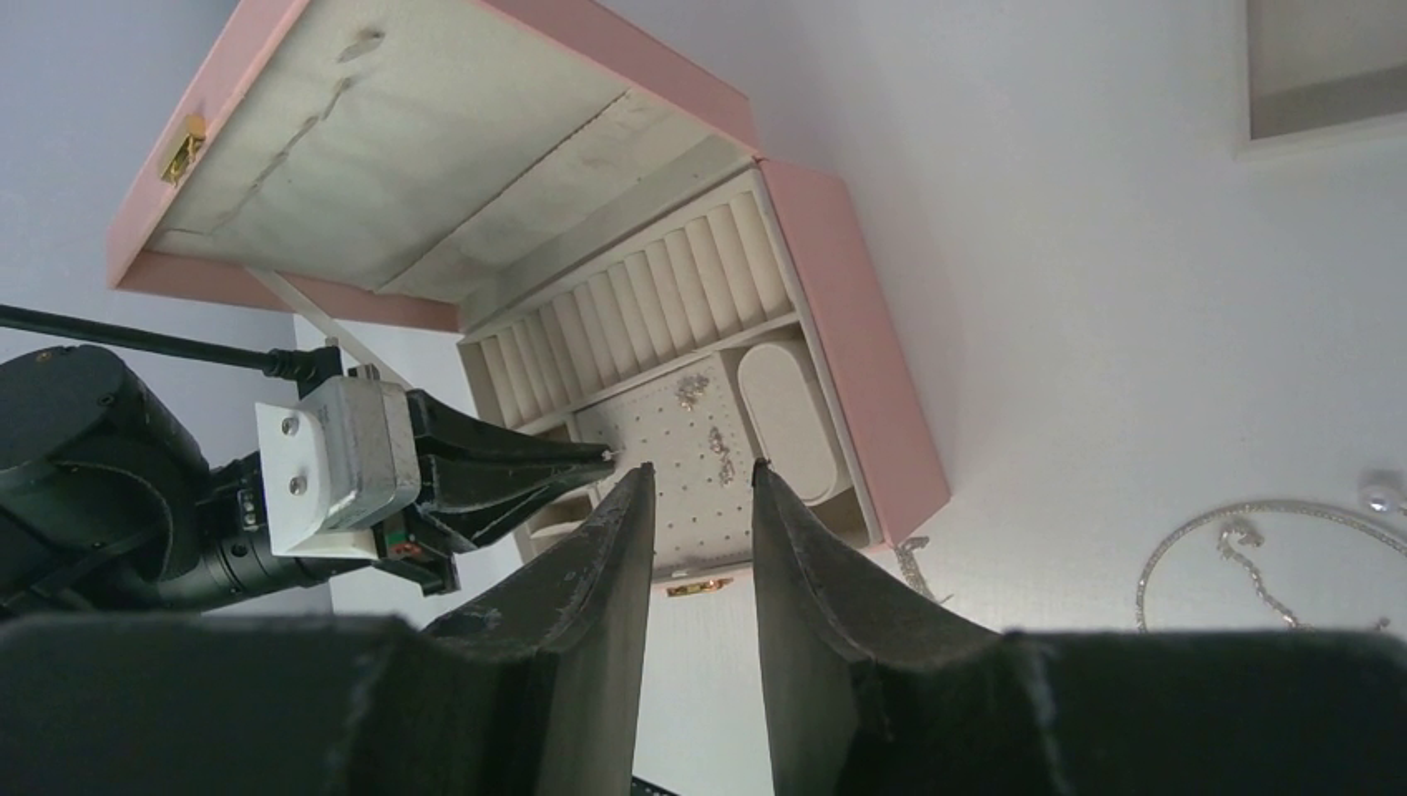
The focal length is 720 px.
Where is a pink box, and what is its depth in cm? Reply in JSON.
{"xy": [477, 161], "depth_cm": 29.4}
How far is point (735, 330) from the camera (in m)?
0.326
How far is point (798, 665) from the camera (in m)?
0.077
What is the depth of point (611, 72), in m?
0.237
